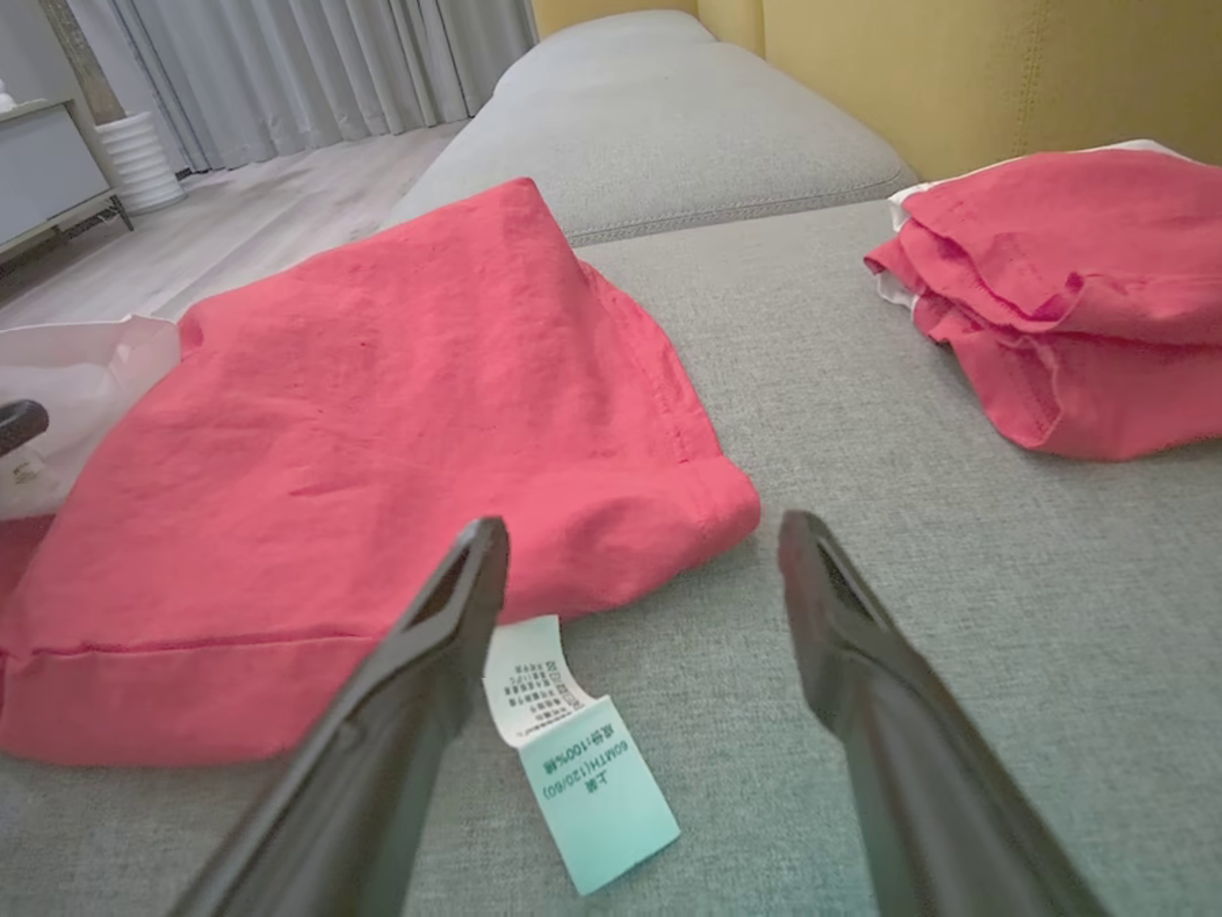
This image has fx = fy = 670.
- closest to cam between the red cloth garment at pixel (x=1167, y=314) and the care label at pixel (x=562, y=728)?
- The closer one is the care label.
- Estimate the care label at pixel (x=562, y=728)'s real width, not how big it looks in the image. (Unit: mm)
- Around 25mm across.
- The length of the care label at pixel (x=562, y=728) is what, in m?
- About 0.060m, I think.
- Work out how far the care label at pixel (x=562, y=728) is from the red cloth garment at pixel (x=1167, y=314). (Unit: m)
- About 0.198m.
